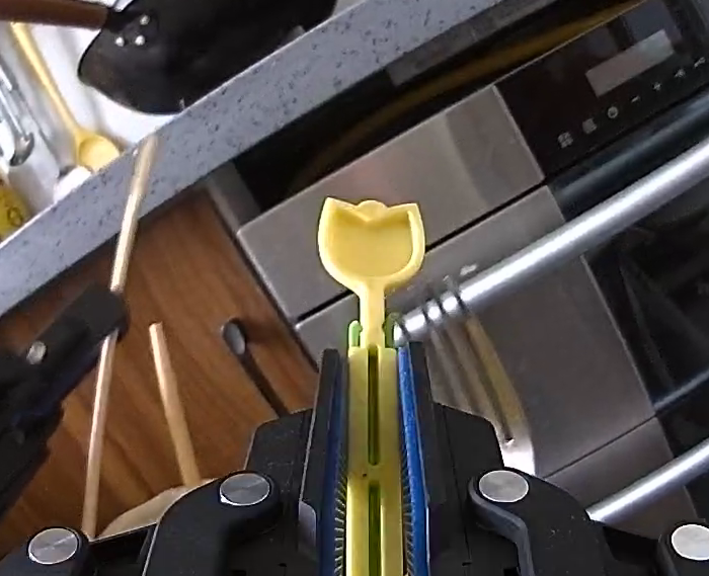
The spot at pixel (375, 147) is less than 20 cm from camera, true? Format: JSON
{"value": false}
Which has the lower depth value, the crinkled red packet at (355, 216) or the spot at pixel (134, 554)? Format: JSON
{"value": null}
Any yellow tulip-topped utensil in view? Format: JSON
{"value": true}
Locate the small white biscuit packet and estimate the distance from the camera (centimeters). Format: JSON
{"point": null, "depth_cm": null}
